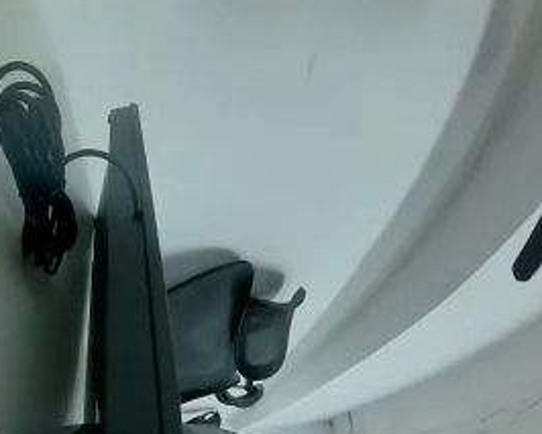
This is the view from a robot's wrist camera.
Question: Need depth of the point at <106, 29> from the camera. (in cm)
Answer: 30.9 centimetres

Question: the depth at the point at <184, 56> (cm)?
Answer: 37.2 centimetres

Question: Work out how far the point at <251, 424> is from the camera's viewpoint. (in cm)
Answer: 303.4 centimetres

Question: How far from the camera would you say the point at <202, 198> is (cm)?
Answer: 55.6 centimetres

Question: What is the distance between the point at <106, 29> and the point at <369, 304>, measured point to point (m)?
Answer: 1.129 metres

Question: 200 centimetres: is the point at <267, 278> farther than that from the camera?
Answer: no

